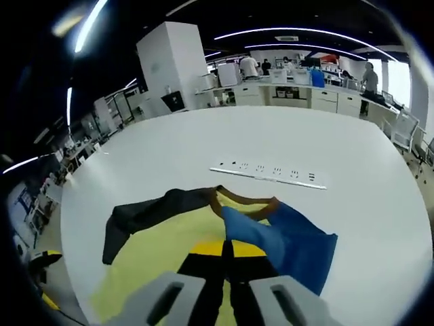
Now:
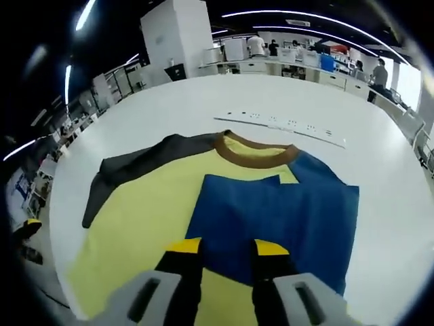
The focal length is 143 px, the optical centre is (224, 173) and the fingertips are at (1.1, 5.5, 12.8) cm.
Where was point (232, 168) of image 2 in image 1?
[223, 223]
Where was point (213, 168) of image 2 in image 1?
[208, 222]
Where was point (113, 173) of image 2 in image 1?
[126, 221]
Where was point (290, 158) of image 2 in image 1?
[271, 212]
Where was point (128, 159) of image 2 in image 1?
[137, 209]
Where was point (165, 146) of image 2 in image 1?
[167, 200]
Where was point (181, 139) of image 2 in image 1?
[181, 193]
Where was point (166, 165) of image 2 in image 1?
[170, 218]
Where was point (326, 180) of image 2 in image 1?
[302, 230]
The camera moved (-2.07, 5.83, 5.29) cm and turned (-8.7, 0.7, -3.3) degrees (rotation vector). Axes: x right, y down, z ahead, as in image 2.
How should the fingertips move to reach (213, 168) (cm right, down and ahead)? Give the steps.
Match in image 1: (208, 222)
Lens distortion: too large to triangulate
Depth ≈ 20.6 cm
Right of the camera = (x − centre x) × depth / focal length = (213 − 224) × 20.6 / 143 = -1.6 cm
Down from the camera = (y − centre y) × depth / focal length = (168 − 173) × 20.6 / 143 = -0.7 cm
Offset = (right, down, depth) − fingertips = (-1.6, -0.7, 20.6) − (1.1, 5.5, 12.8) = (-2.7, -6.2, 7.8) cm
Would the fingertips close on that exact spot? no
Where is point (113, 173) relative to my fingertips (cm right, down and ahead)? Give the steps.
Match in image 1: (126, 221)
Lens distortion: too large to triangulate
Depth ≈ 21.8 cm
Right of the camera ≈ -21.8 cm
Down from the camera ≈ -0.1 cm
Offset = (right, down, depth) − fingertips = (-21.8, -0.1, 21.8) − (1.1, 5.5, 12.8) = (-22.9, -5.6, 9.0) cm
Would the fingertips close on that exact spot? no
